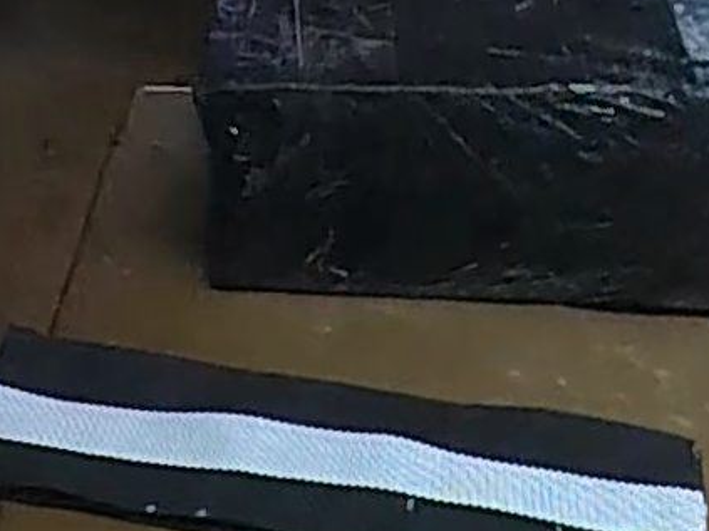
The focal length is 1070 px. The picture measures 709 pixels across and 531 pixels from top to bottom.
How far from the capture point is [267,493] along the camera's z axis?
40.7 centimetres

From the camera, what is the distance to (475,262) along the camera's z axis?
489 mm

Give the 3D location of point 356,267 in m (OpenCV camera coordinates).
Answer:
(0.001, 0.001, 0.491)

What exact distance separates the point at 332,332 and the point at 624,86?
19.0 centimetres

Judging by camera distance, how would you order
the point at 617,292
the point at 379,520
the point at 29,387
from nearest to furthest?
the point at 379,520
the point at 29,387
the point at 617,292

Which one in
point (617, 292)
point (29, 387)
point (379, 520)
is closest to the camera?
point (379, 520)

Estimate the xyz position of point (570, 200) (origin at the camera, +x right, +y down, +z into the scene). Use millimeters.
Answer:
(94, -29, 463)

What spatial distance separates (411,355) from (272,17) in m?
0.179

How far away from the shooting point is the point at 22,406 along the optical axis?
1.433 ft

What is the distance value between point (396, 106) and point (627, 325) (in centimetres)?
16.6

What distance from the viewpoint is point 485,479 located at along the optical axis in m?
0.412

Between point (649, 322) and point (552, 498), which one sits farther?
point (649, 322)

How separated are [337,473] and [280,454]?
2.4cm

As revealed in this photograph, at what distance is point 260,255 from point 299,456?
10.7 cm

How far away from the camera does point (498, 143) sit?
0.439 m

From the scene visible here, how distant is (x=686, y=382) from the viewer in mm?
523

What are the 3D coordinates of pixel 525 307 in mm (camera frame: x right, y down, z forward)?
(82, 20, 510)

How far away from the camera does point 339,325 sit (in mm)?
527

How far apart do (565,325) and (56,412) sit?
23.6 centimetres

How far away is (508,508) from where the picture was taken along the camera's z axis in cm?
40.5

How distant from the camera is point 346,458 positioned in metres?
0.416

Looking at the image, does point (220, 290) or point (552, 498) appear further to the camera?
point (220, 290)

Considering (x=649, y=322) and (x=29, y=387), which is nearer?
(x=29, y=387)
